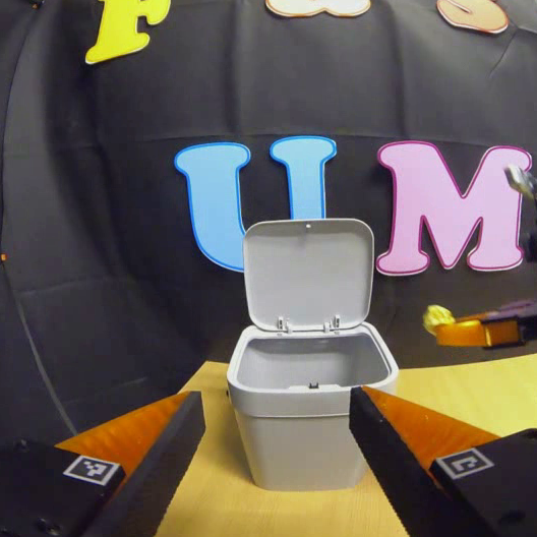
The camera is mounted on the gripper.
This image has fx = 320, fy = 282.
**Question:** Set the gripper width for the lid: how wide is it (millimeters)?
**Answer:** About 197 mm across.

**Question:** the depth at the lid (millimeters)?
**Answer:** The depth is 480 mm.

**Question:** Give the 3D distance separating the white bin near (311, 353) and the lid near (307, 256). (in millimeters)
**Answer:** Roughly 205 mm.

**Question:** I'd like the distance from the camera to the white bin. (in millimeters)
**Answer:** The camera is 538 mm from the white bin.

